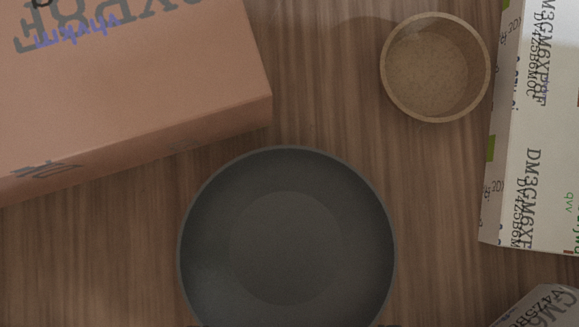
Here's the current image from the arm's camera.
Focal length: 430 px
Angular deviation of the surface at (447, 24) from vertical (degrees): 12
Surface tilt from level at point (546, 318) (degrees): 74
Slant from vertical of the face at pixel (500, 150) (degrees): 0
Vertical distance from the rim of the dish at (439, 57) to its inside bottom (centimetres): 1.2
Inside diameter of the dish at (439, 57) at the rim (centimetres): 5.0
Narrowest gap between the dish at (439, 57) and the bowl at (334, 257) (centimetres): 3.8
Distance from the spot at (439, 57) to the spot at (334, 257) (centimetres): 11.5
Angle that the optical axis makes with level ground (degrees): 86
